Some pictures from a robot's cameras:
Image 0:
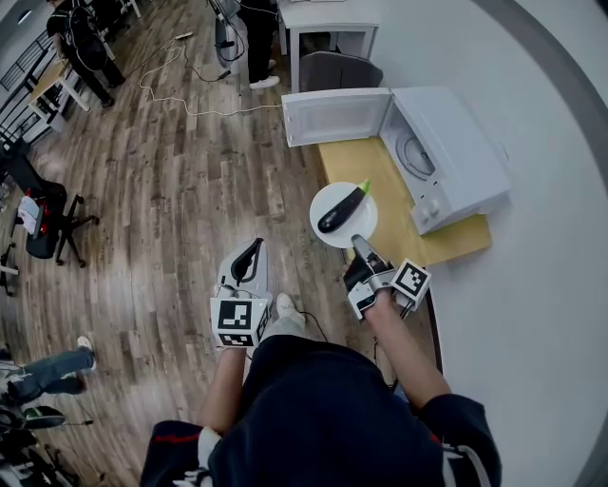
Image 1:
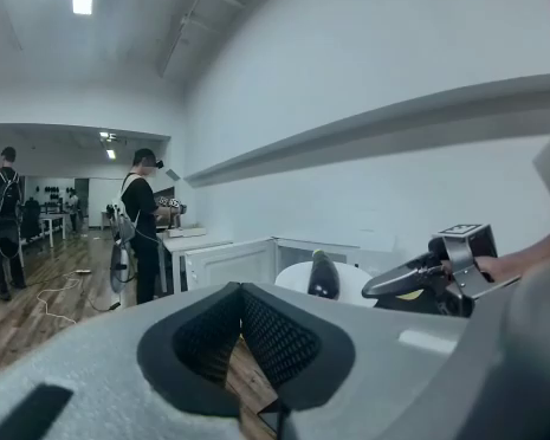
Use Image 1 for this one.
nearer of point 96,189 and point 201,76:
point 201,76
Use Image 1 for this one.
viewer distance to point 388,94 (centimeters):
57
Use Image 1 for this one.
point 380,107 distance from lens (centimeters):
61
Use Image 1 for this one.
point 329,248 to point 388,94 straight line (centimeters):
65
